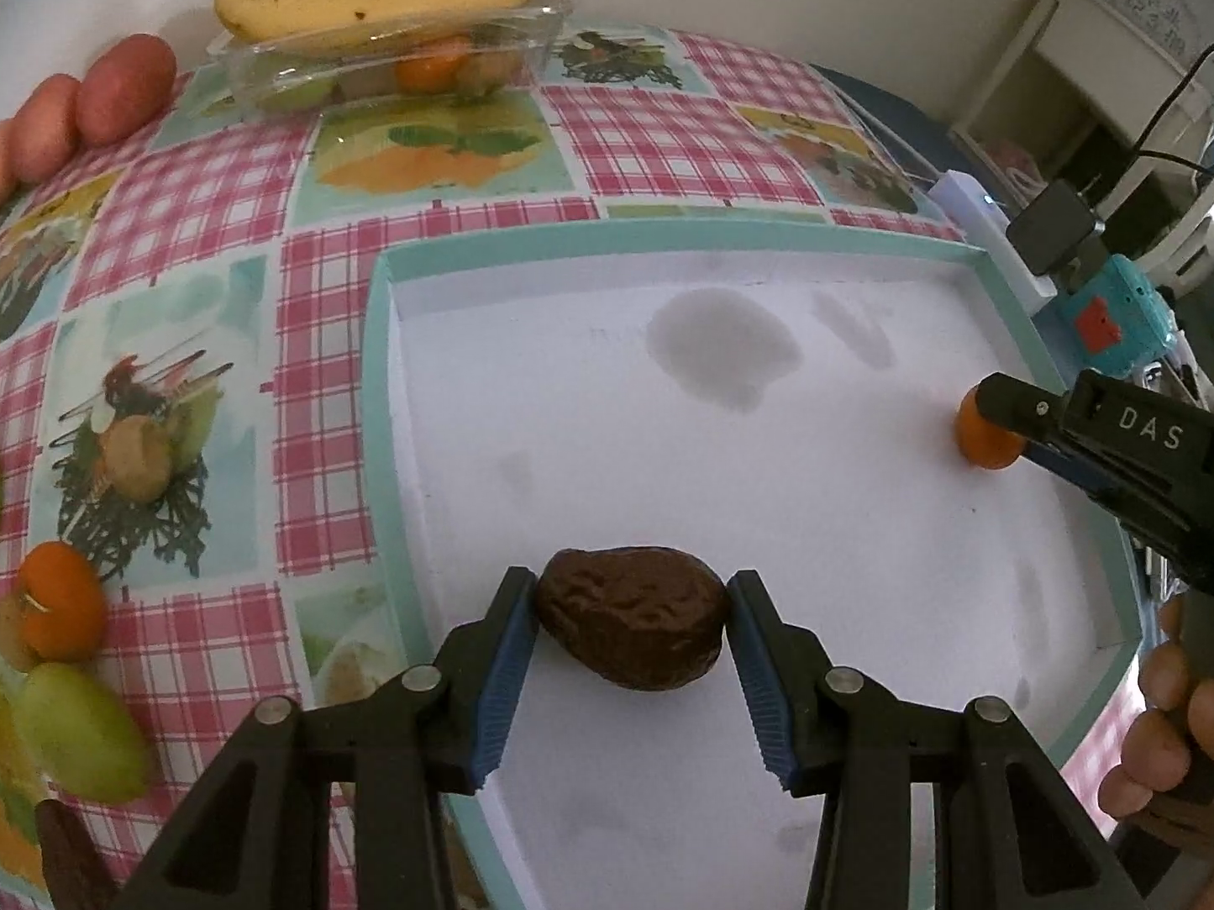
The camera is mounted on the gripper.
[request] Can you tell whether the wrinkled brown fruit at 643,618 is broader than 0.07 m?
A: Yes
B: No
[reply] B
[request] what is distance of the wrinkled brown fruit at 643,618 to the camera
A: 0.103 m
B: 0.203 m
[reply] A
